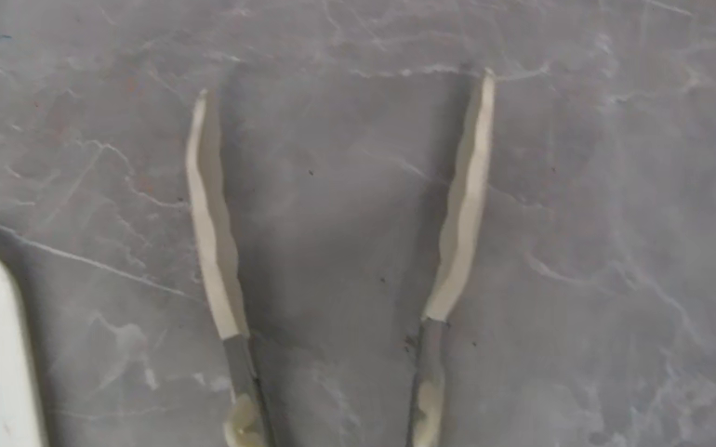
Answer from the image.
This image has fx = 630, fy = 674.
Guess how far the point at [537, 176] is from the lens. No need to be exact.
That's 0.25 m.
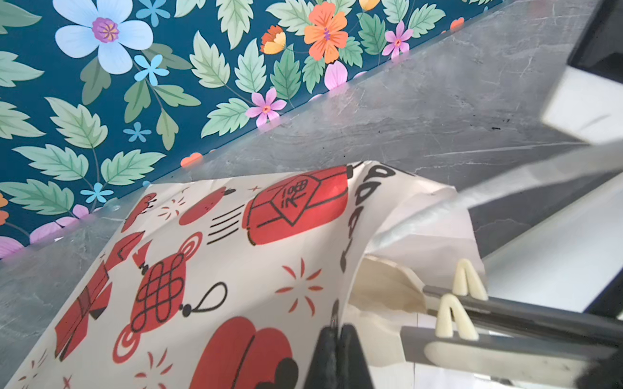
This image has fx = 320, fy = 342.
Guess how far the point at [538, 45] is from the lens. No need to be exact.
That's 0.44 m.
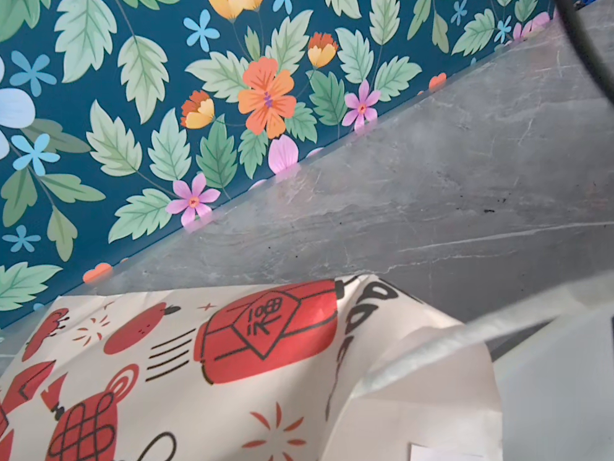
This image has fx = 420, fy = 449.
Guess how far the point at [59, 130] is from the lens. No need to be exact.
That's 0.40 m.
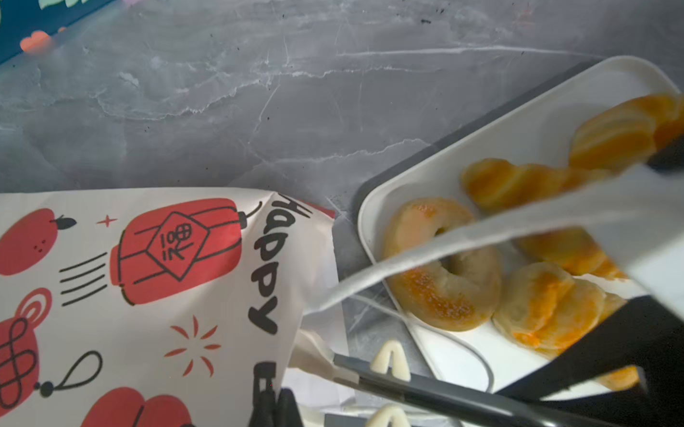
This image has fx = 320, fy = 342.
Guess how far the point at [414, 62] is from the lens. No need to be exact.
That's 0.34 m.
